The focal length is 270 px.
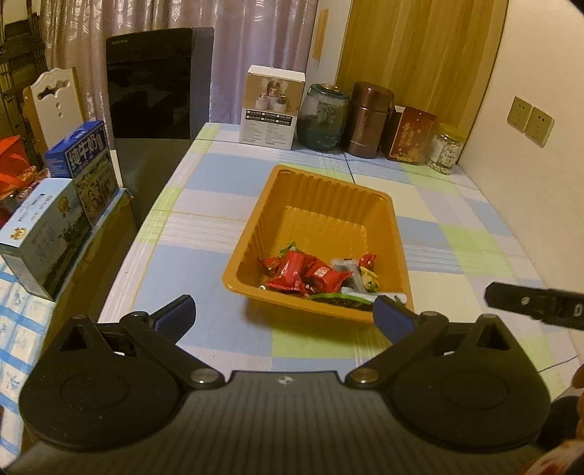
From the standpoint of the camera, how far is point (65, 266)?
56.6 centimetres

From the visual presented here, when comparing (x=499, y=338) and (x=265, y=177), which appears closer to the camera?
(x=499, y=338)

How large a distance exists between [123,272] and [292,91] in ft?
1.630

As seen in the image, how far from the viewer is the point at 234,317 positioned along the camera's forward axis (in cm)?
30.8

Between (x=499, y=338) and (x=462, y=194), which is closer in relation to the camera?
(x=499, y=338)

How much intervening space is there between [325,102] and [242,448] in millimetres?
674

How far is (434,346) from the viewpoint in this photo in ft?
0.244

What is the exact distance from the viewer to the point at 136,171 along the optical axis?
900 millimetres

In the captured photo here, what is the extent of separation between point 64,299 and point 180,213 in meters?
0.483

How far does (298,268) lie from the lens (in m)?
0.325

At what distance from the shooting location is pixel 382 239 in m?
0.401

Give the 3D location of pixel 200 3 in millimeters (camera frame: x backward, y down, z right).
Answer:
(-1058, -1258, -457)

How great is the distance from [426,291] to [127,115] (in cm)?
97.0

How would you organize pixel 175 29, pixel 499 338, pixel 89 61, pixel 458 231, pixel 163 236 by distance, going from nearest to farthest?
1. pixel 499 338
2. pixel 163 236
3. pixel 458 231
4. pixel 175 29
5. pixel 89 61

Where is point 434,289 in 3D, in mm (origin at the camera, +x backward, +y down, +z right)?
(-383, 93, 242)

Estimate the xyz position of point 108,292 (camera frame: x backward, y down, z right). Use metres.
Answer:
(-0.802, 0.215, -0.619)

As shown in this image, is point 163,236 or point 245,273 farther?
point 163,236

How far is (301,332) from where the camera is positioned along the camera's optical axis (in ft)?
1.006

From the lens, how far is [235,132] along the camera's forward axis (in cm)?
68.8

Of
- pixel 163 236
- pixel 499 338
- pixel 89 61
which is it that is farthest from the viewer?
pixel 89 61

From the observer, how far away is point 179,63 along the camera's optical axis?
0.654 m

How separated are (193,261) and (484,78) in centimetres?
95.9

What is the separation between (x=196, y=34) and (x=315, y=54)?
48.9 centimetres
